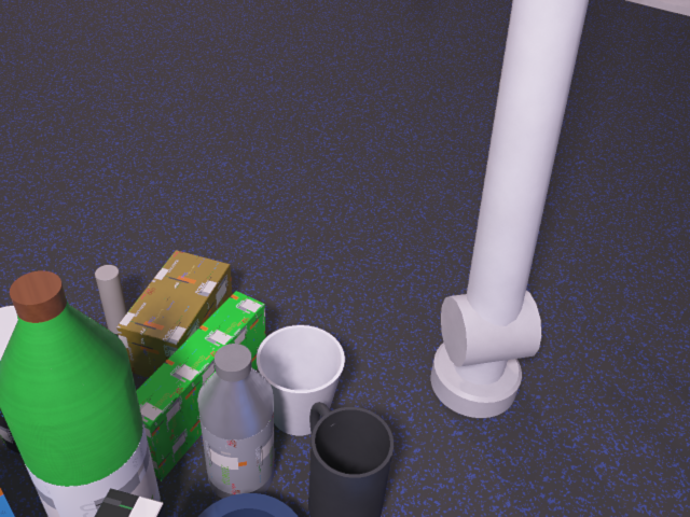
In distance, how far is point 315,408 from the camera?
2.134 feet

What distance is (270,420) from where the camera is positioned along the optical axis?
2.018ft

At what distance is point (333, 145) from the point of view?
1140 millimetres

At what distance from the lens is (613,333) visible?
33.95 inches

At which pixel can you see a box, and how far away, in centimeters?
(187, 376), 66.2 centimeters

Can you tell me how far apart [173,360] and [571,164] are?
752 mm

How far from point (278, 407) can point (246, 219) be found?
14.37 inches

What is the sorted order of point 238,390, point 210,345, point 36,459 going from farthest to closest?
1. point 210,345
2. point 238,390
3. point 36,459

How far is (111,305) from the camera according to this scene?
2.567 feet

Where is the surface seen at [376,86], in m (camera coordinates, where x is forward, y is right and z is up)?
(1.299, 0.059, 0.318)

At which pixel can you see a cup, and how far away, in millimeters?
[300,369], 752 millimeters

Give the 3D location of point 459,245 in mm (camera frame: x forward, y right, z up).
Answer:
(971, 159, 19)

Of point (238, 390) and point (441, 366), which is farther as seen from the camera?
point (441, 366)

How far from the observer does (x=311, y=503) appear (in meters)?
0.65

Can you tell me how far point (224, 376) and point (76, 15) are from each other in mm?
1161

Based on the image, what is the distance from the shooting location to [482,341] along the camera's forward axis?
27.05 inches

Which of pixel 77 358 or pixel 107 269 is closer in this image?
pixel 77 358

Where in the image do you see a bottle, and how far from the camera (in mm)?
[237,424], 586 mm

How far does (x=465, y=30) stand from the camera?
1.51m

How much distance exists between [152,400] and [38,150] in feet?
2.00
